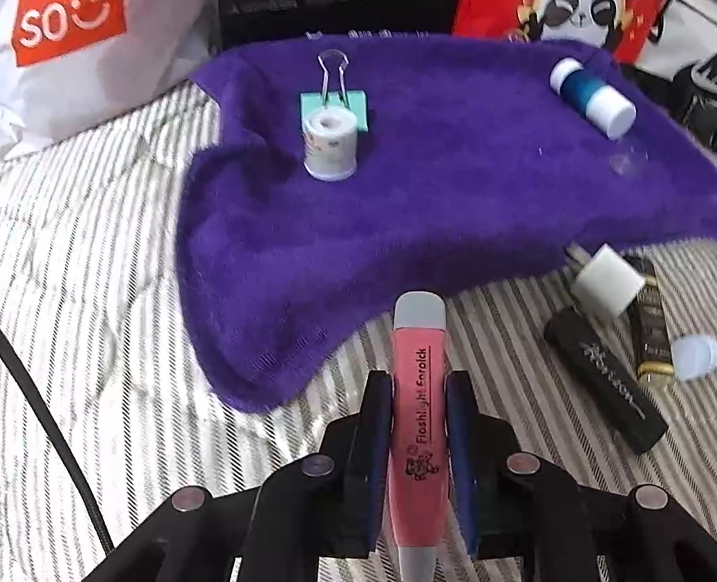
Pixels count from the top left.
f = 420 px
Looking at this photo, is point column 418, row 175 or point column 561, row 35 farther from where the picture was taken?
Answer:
point column 561, row 35
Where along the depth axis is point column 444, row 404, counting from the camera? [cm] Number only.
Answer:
11.3
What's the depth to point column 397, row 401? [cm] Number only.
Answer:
11.4
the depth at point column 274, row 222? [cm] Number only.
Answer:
17.6
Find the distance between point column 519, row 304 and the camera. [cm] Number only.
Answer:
19.4
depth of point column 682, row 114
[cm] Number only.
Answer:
31.8
